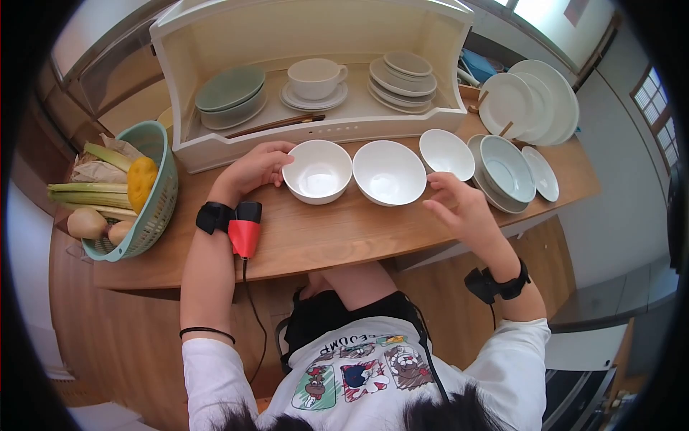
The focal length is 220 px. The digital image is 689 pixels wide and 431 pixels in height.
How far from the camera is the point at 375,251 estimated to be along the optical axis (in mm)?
327

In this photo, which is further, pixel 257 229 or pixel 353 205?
pixel 353 205

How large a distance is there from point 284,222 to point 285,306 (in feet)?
2.778

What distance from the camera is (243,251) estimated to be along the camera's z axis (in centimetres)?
26.8

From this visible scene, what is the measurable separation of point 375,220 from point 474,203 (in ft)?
0.517

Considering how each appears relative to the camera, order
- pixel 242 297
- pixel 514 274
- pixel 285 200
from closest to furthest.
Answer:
1. pixel 514 274
2. pixel 285 200
3. pixel 242 297

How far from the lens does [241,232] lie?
275 millimetres

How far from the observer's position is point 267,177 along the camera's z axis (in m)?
0.338

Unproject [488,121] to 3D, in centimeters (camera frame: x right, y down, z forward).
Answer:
(37.8, -25.7, 46.6)

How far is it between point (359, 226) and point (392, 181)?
9.0cm

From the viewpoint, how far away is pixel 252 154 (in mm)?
291

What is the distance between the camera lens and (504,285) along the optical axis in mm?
241

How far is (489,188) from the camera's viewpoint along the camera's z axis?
0.381 meters

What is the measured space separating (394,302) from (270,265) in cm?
74.4

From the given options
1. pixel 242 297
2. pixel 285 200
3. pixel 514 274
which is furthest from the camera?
pixel 242 297

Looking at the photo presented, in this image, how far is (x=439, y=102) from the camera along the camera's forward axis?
0.441m

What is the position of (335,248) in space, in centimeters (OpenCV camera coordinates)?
(-1.7, 4.5, 32.3)

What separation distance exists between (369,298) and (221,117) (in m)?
0.534

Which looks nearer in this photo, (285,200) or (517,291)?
(517,291)

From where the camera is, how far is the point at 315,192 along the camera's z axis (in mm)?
332

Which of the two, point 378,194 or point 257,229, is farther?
point 378,194

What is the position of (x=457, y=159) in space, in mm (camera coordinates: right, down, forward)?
(204, -107, 366)

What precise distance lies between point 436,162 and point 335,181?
0.195 meters
